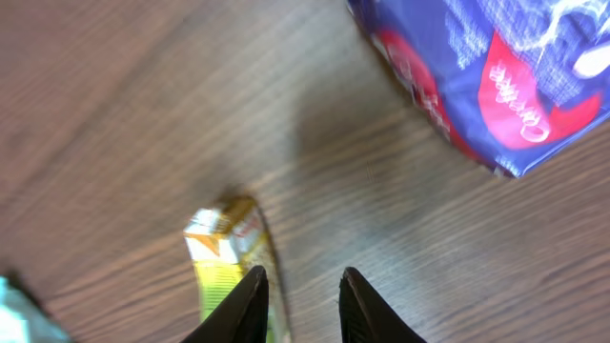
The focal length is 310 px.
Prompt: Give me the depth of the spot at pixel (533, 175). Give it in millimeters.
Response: 204 mm

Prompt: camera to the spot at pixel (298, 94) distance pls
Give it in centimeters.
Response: 20.3 cm

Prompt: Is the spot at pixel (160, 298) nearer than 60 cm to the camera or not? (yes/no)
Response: Yes

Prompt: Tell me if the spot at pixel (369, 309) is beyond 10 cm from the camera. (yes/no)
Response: No

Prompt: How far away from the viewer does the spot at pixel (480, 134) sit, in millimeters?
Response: 145 mm

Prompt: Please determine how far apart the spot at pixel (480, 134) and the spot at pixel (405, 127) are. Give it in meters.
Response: 0.061 m

